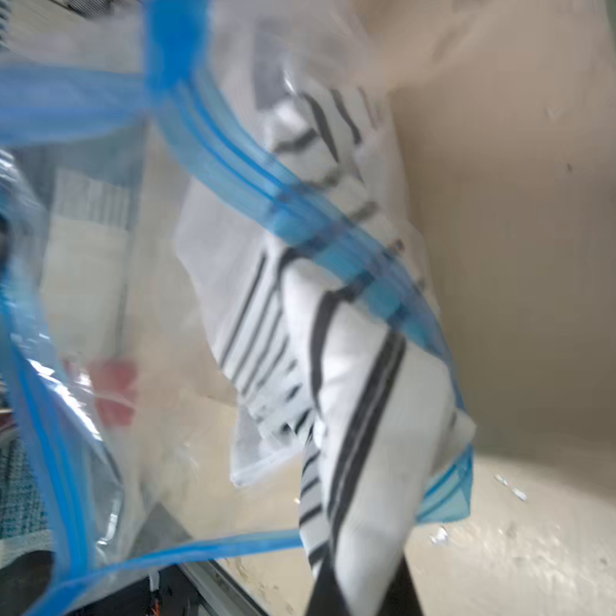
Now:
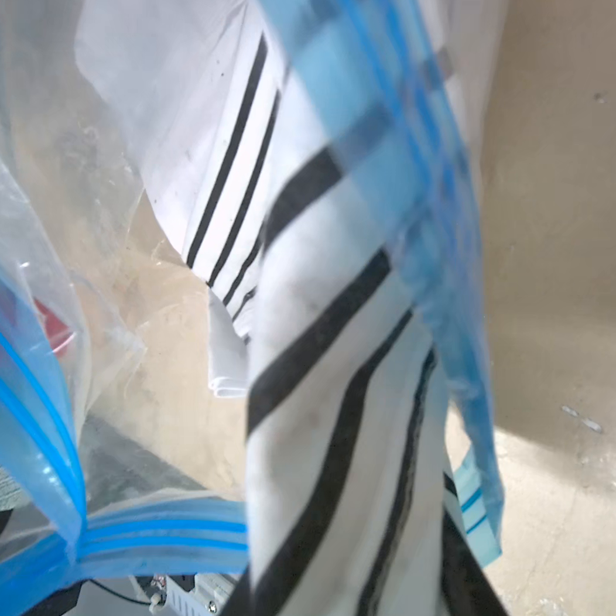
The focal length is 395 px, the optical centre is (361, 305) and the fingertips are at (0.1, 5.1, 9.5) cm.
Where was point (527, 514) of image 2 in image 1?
[471, 587]
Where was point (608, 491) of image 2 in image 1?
[537, 563]
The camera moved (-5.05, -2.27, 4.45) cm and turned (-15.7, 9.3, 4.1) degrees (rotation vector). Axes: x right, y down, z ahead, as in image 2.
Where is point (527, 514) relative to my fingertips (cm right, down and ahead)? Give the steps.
In image 1: (471, 587)
Lens distortion: small
With the camera's turn undone = (471, 587) rotated by (15.7, -9.3, -4.1) degrees = (407, 437)
Disparity in x = 407 − 527 = -120 px
Pixels from centre = 407 − 361 = 46 px
Depth = (focal length × move right − pixels from centre × move ahead) ÷ disparity = (395 × (-5.05) − 46 × 4.45) ÷ (-120) = (-1994.75 − 204.7) ÷ (-120) = -2199.45 ÷ (-120) = 18.3 cm
Right of the camera ≈ 7.7 cm
Down from the camera ≈ 9.0 cm
Offset = (right, down, depth) − fingertips = (7.7, 9.0, 18.3) − (0.1, 5.1, 9.5) = (7.6, 3.9, 8.8) cm
Between the fingers? no
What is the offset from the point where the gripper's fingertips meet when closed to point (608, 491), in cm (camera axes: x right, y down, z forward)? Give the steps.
In image 1: (537, 563)
Lens distortion: small
With the camera's turn undone = (537, 563) rotated by (15.7, -9.3, -4.1) degrees = (460, 412)
Disparity in x = 460 − 608 = -148 px
Pixels from centre = 460 − 361 = 99 px
Depth = (focal length × move right − pixels from centre × move ahead) ÷ disparity = (395 × (-5.05) − 99 × 4.45) ÷ (-148) = (-1994.75 − 440.55) ÷ (-148) = -2435.3 ÷ (-148) = 16.5 cm
Right of the camera ≈ 10.4 cm
Down from the camera ≈ 7.2 cm
Offset = (right, down, depth) − fingertips = (10.4, 7.2, 16.5) − (0.1, 5.1, 9.5) = (10.3, 2.1, 7.0) cm
Between the fingers? no
